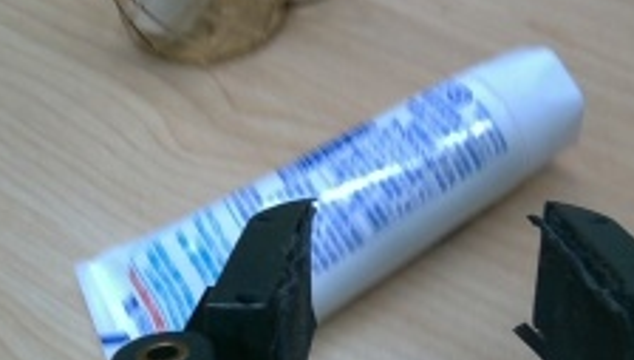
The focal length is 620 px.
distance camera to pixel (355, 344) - 171 mm.
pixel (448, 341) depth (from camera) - 169 mm.
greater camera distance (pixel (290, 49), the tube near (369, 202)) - Pixel (290, 49).
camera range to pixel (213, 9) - 241 mm.
